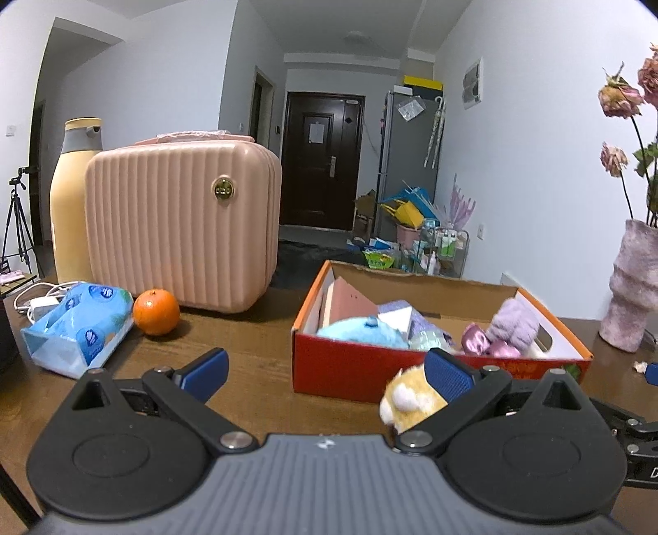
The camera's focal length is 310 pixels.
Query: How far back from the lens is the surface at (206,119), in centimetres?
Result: 224.7 centimetres from the camera.
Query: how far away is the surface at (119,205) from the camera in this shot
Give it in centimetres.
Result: I'd estimate 35.5 centimetres.
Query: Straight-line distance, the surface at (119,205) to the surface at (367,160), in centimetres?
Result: It's about 440.0 centimetres.
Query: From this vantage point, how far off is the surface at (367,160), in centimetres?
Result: I'd say 435.5 centimetres.
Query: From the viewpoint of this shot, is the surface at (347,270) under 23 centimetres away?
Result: No.
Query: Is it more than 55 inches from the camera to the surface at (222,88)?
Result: Yes.
